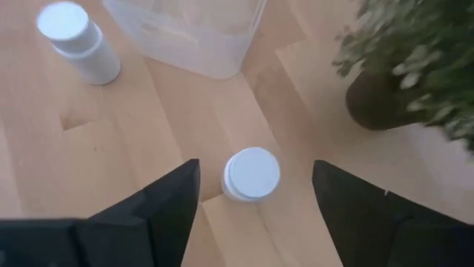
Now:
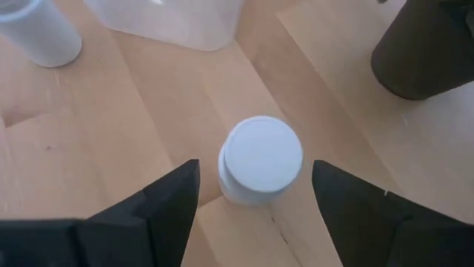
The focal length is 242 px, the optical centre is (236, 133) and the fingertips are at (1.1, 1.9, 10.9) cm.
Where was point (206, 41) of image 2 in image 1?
[218, 72]
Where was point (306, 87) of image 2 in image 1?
[293, 114]
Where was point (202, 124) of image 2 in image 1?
[211, 139]
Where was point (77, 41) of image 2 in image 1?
[117, 64]
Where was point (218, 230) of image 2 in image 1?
[218, 219]
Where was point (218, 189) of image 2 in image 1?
[219, 188]
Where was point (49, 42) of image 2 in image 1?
[101, 69]
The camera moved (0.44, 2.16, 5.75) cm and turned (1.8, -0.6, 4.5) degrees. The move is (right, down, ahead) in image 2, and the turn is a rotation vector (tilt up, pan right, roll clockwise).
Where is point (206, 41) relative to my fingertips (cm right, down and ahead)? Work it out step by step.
In image 1: (218, 72)
Lens distortion: small
Without the rotation = (218, 72) rotated by (-1.8, 0.6, -4.5) degrees = (216, 82)
Parallax in y = 82 - 41 = 41 px
Pixels from centre = 82 - 133 = -51 px
Depth = (focal length * move down - pixels from centre * move ahead) / parallax = (242 * 2.16 - (-51) * 5.75) / 41 = (522.72 - (-293.25)) / 41 = 815.97 / 41 = 19.9 cm
Right of the camera = (x - centre x) * depth / focal length = (206 - 236) * 19.9 / 242 = -2.5 cm
Down from the camera = (y - centre y) * depth / focal length = (41 - 133) * 19.9 / 242 = -7.6 cm
Offset = (right, down, depth) - fingertips = (-2.5, -7.6, 19.9) - (1.1, 1.9, 10.9) = (-3.6, -9.5, 9.0) cm
Between the fingers? no
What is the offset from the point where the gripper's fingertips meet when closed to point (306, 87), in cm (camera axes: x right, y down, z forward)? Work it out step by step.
In image 1: (293, 114)
Lens distortion: small
Without the rotation = (293, 114) rotated by (-1.8, 0.6, -4.5) degrees = (294, 117)
Parallax in y = 117 - 87 = 30 px
Pixels from centre = 117 - 133 = -16 px
Depth = (focal length * move down - pixels from centre * move ahead) / parallax = (242 * 2.16 - (-16) * 5.75) / 30 = (522.72 - (-92)) / 30 = 614.72 / 30 = 20.5 cm
Right of the camera = (x - centre x) * depth / focal length = (306 - 236) * 20.5 / 242 = 5.9 cm
Down from the camera = (y - centre y) * depth / focal length = (87 - 133) * 20.5 / 242 = -3.9 cm
Offset = (right, down, depth) - fingertips = (5.9, -3.9, 20.5) - (1.1, 1.9, 10.9) = (4.8, -5.8, 9.6) cm
Between the fingers? no
